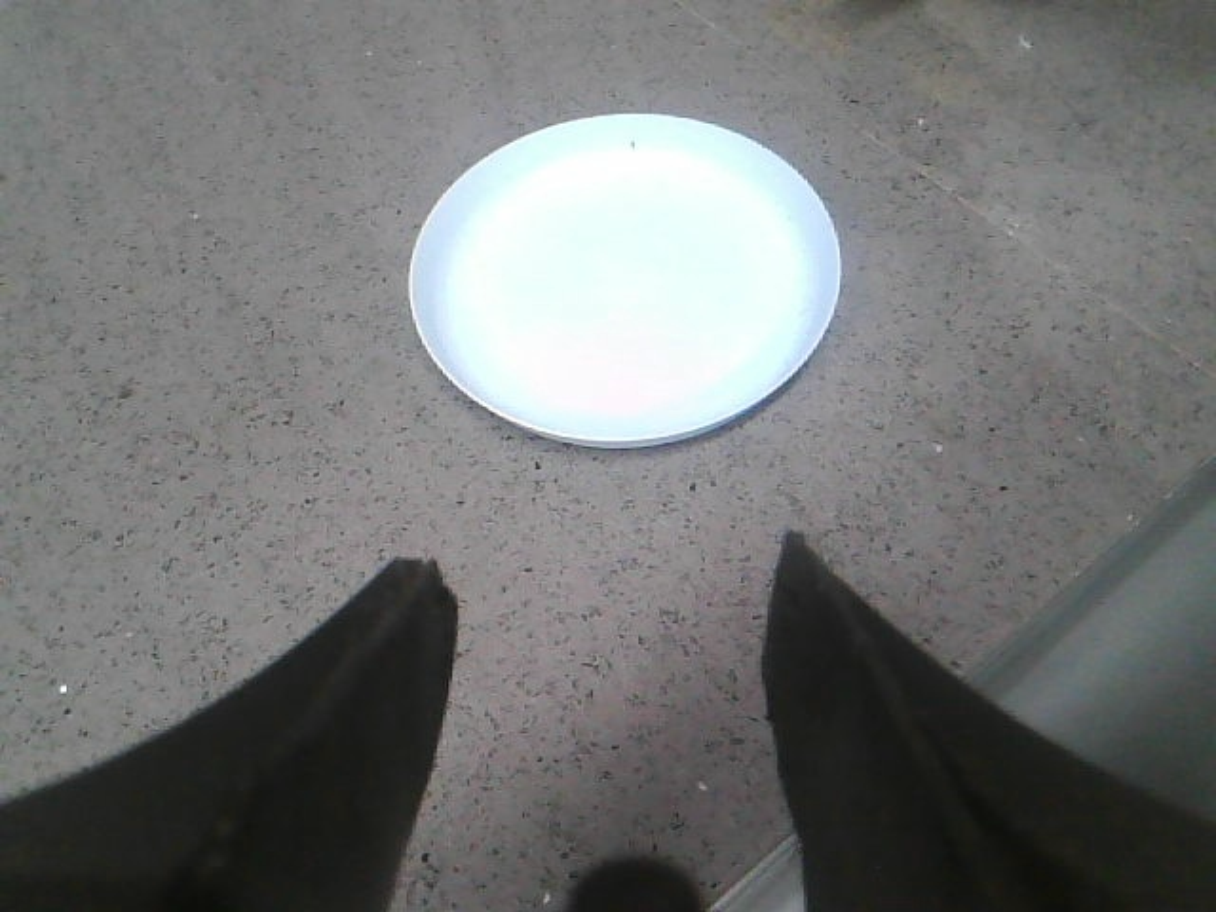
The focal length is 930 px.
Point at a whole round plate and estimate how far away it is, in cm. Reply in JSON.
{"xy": [627, 274], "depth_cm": 41.2}
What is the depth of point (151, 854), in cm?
6.1
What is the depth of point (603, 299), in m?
0.405
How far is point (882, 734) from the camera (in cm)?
8.7
